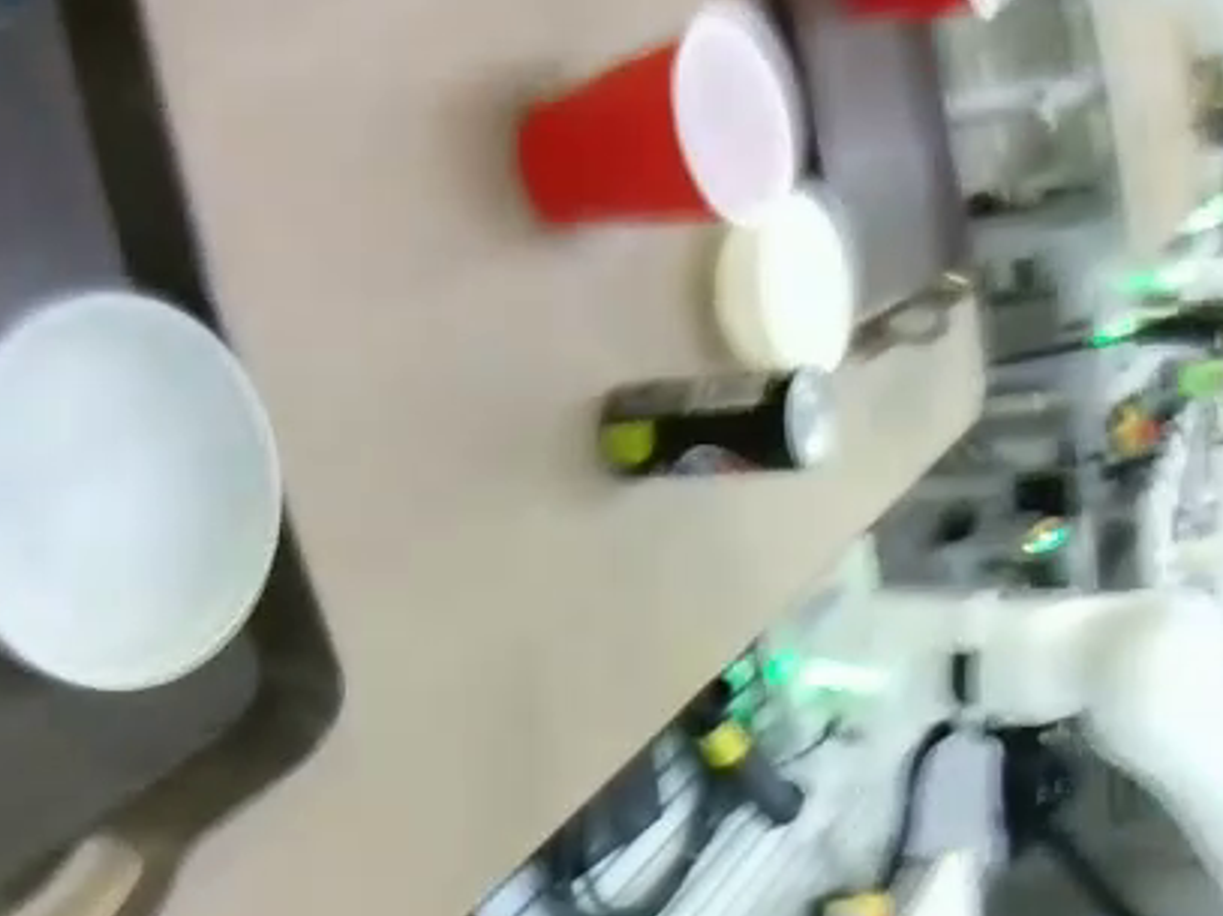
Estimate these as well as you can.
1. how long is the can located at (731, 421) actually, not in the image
0.113 m
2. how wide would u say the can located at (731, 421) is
0.045 m
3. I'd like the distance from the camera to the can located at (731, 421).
0.488 m
